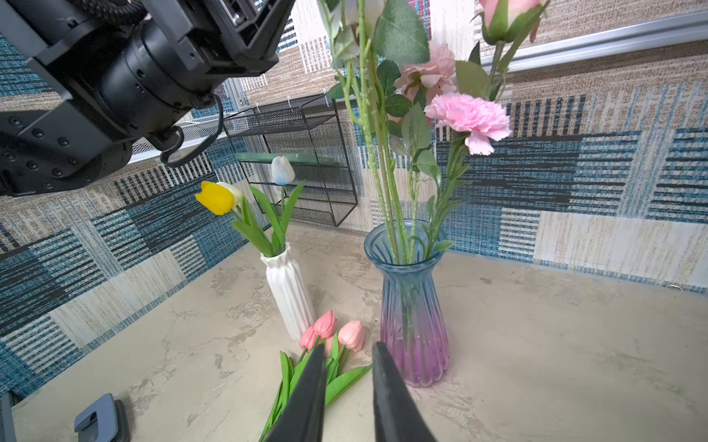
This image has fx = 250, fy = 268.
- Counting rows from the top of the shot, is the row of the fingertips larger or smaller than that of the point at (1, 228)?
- Larger
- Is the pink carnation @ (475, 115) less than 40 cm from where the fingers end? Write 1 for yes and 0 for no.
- 1
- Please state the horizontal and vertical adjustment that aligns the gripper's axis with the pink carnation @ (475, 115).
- 10.6 cm right; 6.6 cm up
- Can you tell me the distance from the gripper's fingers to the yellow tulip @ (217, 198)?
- 29.8 cm
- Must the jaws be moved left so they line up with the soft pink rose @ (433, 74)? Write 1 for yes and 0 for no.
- 0
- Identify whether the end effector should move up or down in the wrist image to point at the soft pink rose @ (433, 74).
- Up
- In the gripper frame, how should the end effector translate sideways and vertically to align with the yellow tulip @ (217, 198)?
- 17.6 cm left; 3.5 cm down
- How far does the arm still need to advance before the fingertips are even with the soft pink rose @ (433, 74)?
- 28.4 cm
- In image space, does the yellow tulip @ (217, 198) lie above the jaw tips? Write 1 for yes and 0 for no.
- 1
